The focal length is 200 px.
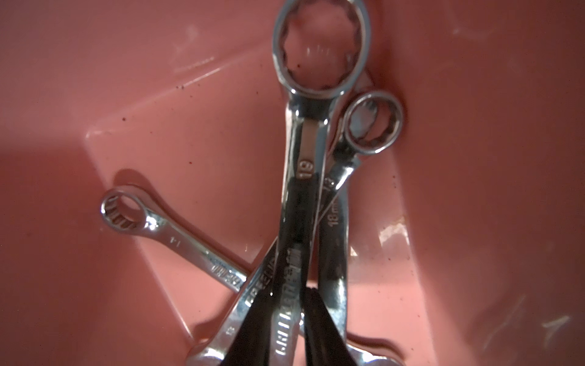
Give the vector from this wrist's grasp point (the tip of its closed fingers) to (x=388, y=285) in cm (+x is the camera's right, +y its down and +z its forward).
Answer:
(4.8, -0.4, 0.5)

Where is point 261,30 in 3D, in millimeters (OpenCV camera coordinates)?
(-10, -51, 74)

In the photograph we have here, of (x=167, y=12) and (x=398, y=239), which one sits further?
(x=398, y=239)

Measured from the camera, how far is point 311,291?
87 mm

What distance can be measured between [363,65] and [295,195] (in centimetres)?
4.8

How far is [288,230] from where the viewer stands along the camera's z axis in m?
0.078

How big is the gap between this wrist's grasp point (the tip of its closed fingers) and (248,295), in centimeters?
2.0

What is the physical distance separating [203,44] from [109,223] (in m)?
0.083

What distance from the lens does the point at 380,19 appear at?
0.229 ft

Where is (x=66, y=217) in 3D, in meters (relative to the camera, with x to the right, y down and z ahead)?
(-0.087, 0.013, 0.081)

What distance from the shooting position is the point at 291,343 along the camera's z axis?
89 mm

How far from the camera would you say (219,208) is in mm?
97

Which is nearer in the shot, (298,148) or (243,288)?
(298,148)

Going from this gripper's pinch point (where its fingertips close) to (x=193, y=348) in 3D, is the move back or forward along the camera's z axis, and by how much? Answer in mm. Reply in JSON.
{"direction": "forward", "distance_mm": 19}

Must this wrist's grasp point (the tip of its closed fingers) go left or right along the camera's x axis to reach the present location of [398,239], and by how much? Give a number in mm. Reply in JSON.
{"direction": "right", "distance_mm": 50}

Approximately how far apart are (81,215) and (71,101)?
43mm

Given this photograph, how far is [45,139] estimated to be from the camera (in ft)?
0.257

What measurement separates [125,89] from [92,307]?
3.23 inches

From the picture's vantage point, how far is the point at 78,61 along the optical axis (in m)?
0.074

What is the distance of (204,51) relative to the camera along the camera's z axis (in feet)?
0.251

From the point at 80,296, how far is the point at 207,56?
0.323 feet

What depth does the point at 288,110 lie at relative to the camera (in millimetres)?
69

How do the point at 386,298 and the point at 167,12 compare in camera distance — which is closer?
the point at 167,12

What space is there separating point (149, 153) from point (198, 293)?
2.84 inches

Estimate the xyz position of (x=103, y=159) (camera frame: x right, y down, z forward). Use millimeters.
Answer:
(-85, -10, 94)
